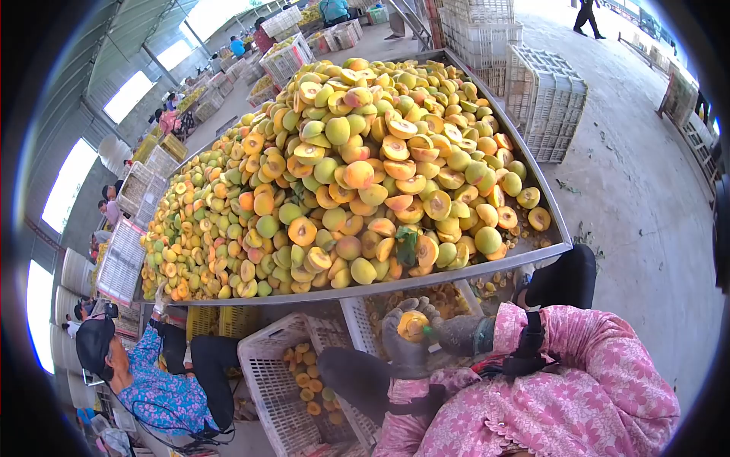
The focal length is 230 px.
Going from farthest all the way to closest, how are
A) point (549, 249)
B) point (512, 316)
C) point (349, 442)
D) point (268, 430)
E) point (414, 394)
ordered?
point (349, 442)
point (268, 430)
point (549, 249)
point (414, 394)
point (512, 316)

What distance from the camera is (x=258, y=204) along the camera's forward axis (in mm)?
607

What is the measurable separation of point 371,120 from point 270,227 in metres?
0.401

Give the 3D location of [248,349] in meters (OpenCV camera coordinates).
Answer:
(-0.484, 0.431, 0.718)

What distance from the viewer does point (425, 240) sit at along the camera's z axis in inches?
18.55

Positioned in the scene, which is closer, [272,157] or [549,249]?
[549,249]

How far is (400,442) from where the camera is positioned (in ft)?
0.910

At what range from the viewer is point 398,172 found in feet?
1.523

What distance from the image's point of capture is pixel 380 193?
0.485 meters

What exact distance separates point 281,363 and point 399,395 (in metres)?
0.762

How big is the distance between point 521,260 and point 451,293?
27.4 centimetres

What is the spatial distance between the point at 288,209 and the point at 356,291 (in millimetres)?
277

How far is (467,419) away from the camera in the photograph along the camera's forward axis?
225mm

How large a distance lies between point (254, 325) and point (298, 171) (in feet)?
2.924

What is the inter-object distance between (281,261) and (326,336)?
33.3 centimetres

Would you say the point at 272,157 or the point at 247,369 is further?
the point at 247,369

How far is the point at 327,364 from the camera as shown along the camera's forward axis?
1.484 feet

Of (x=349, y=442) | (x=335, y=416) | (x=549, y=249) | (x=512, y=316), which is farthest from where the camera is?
(x=335, y=416)

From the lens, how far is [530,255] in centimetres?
43.2

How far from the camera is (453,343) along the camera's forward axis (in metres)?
0.326

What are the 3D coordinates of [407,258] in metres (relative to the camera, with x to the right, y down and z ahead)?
(0.069, 0.050, 0.511)

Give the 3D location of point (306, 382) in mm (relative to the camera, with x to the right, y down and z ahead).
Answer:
(-299, 624, 830)

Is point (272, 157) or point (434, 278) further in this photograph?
point (272, 157)
